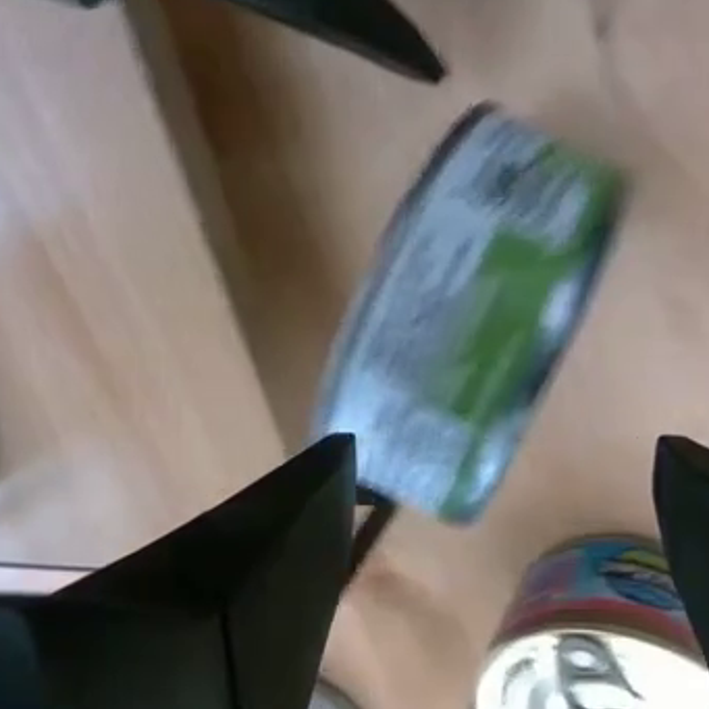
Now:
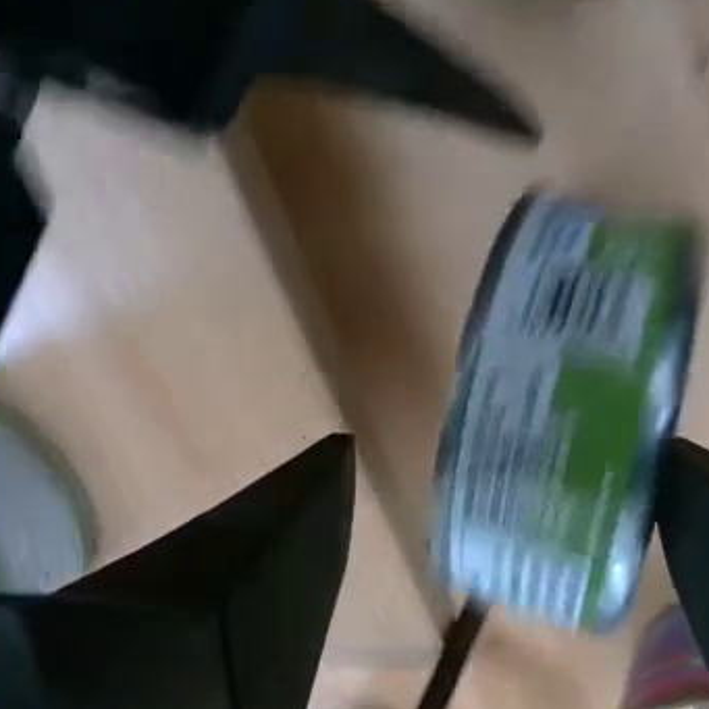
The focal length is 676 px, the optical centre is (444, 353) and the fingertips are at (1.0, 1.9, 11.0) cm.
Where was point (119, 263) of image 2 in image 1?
[32, 162]
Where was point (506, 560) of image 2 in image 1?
[390, 419]
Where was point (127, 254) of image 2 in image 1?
[41, 153]
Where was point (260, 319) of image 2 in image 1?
[169, 225]
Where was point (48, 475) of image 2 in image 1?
out of view
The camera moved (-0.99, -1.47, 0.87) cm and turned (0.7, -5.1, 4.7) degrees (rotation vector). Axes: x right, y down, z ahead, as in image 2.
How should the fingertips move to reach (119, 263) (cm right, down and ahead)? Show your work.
Same point in image 1: (32, 162)
Lens distortion: small
Without the rotation = (32, 162) rotated by (-0.7, 5.1, -4.7) degrees = (99, 210)
Parallax in y = 210 - 263 = -53 px
Pixels from centre = 210 - 353 = -143 px
Depth = (focal length * move down - pixels from centre * move ahead) / parallax = (676 * (-1.47) - (-143) * 0.87) / (-53) = (-993.72 - (-124.41)) / (-53) = -869.31 / (-53) = 16.4 cm
Right of the camera = (x - centre x) * depth / focal length = (119 - 444) * 16.4 / 676 = -7.9 cm
Down from the camera = (y - centre y) * depth / focal length = (263 - 353) * 16.4 / 676 = -2.2 cm
Offset = (right, down, depth) - fingertips = (-7.9, -2.2, 16.4) - (1.0, 1.9, 11.0) = (-8.9, -4.1, 5.4) cm
Between the fingers? no
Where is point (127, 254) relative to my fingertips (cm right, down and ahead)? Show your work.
Same point in image 1: (41, 153)
Lens distortion: small
Without the rotation = (41, 153) rotated by (-0.7, 5.1, -4.7) degrees = (106, 201)
Parallax in y = 201 - 254 = -53 px
Pixels from centre = 201 - 353 = -152 px
Depth = (focal length * move down - pixels from centre * move ahead) / parallax = (676 * (-1.47) - (-152) * 0.87) / (-53) = (-993.72 - (-132.24)) / (-53) = -861.48 / (-53) = 16.3 cm
Right of the camera = (x - centre x) * depth / focal length = (127 - 444) * 16.3 / 676 = -7.6 cm
Down from the camera = (y - centre y) * depth / focal length = (254 - 353) * 16.3 / 676 = -2.4 cm
Offset = (right, down, depth) - fingertips = (-7.6, -2.4, 16.3) - (1.0, 1.9, 11.0) = (-8.6, -4.3, 5.3) cm
Between the fingers? no
